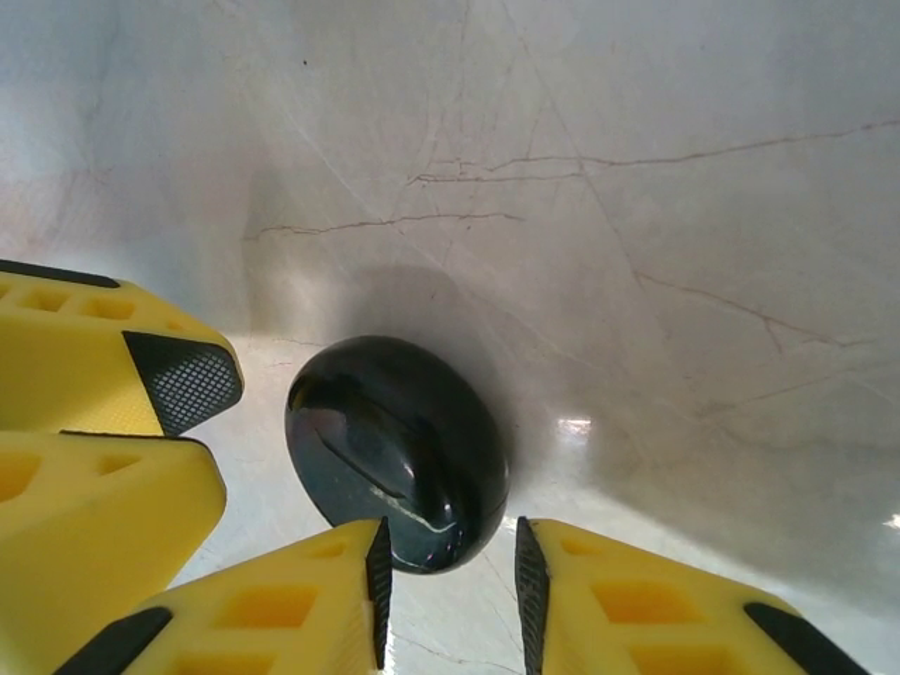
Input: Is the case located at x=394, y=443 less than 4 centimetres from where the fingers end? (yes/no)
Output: Yes.
